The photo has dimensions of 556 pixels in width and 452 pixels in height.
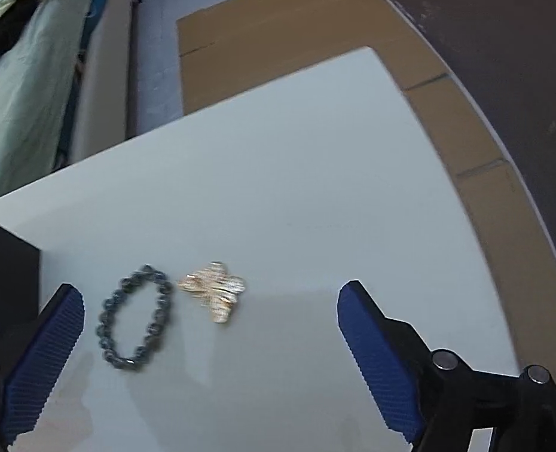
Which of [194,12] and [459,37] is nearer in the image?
[459,37]

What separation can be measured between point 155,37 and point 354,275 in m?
1.28

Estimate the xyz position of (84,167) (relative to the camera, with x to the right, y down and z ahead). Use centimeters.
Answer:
(-17.9, -5.3, 30.6)

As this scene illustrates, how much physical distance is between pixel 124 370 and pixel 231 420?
0.08 meters

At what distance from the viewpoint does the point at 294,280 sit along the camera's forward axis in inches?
8.53

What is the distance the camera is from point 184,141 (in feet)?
0.93

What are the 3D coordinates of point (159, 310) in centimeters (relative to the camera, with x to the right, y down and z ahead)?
(-7.5, 5.6, 22.6)

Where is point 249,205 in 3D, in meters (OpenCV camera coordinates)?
(-0.019, -0.013, 0.245)

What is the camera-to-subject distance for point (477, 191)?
2.140ft

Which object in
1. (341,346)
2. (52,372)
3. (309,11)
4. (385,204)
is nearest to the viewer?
(52,372)

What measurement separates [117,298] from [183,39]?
1.11 m

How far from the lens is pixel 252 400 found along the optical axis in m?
0.19

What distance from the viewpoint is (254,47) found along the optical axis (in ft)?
3.21

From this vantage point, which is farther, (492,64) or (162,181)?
(492,64)

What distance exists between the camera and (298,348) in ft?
0.66

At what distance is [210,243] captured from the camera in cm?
24.0

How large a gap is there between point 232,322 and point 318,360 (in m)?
0.06

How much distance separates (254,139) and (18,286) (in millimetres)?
221

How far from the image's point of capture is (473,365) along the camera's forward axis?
167 mm

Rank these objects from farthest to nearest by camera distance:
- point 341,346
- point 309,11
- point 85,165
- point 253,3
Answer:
1. point 253,3
2. point 309,11
3. point 85,165
4. point 341,346

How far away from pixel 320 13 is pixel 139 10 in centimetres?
83.6

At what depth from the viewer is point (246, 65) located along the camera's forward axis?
958mm

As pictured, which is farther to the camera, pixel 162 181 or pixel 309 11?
pixel 309 11
